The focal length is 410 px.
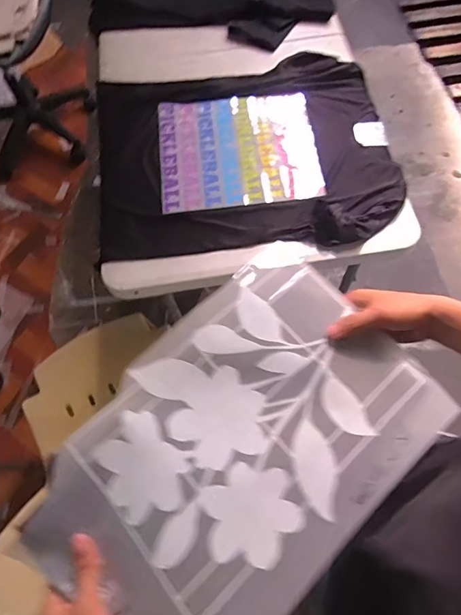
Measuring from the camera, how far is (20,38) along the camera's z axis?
1335mm

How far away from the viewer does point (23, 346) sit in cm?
144.9

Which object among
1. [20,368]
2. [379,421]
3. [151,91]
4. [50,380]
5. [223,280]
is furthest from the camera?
[20,368]

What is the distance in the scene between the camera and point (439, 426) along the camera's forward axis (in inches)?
17.66

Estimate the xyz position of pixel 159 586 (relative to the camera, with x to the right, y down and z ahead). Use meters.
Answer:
(-0.065, 0.257, 0.403)

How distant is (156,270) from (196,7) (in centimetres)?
76.9

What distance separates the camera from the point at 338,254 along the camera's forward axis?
75.4 cm

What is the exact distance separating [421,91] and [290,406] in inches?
73.45

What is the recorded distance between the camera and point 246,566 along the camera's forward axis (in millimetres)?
406

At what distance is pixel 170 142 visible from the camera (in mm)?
874

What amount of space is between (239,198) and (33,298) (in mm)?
1089

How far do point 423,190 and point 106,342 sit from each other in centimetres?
136.7

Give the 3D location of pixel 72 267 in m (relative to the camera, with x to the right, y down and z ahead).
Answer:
(-0.588, -0.152, 1.560)

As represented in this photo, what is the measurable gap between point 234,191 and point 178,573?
634 millimetres

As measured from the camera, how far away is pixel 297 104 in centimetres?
87.9

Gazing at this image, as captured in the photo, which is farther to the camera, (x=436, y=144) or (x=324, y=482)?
(x=436, y=144)

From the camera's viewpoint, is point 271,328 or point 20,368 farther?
point 20,368

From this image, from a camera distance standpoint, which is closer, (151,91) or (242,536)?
(242,536)

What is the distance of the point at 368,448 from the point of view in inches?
17.52

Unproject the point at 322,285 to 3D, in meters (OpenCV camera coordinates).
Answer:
(0.111, -0.027, 0.494)

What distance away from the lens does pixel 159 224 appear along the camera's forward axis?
797 millimetres

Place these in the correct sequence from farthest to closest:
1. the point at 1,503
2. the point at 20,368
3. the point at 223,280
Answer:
the point at 20,368 > the point at 1,503 > the point at 223,280

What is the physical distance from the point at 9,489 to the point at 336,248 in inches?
47.55
